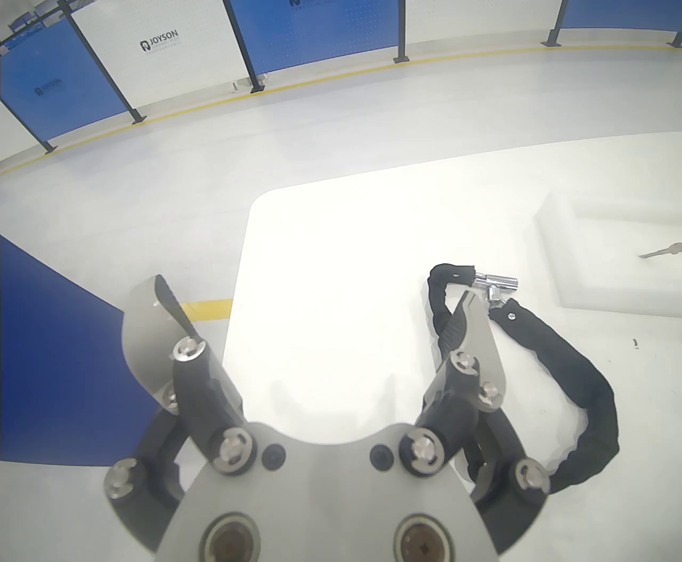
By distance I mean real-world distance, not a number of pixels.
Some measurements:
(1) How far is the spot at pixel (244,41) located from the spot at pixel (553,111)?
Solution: 2.6 m
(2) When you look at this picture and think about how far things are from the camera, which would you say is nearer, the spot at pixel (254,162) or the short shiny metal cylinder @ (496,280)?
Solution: the short shiny metal cylinder @ (496,280)
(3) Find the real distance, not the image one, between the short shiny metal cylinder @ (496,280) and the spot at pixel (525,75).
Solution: 2.7 m
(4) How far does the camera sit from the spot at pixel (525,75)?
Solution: 1.9 m
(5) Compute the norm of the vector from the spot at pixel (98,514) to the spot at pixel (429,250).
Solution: 1.5 m
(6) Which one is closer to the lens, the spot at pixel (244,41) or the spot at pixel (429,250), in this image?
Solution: the spot at pixel (429,250)
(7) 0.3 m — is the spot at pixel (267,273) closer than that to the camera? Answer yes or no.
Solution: no
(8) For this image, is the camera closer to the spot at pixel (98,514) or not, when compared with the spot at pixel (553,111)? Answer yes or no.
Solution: yes
